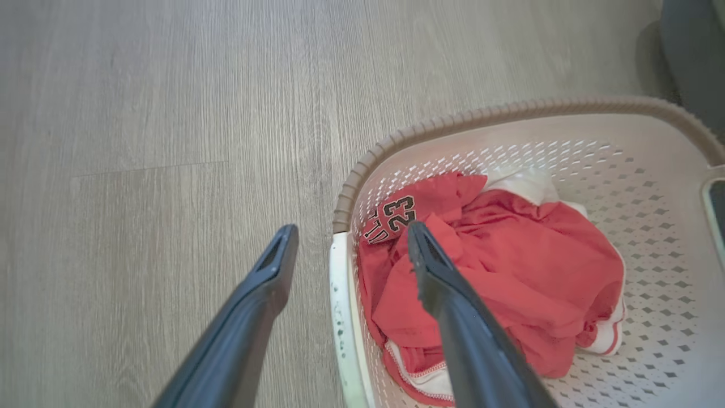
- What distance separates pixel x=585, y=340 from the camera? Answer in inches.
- about 9.7in
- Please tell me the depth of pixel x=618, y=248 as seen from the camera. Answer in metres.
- about 0.262m
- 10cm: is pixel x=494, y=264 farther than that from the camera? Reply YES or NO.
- YES
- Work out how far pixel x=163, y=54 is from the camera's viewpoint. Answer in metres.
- about 0.354m
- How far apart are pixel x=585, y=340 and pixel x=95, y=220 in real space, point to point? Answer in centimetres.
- about 52.3cm
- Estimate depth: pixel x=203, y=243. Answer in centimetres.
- about 30.2cm
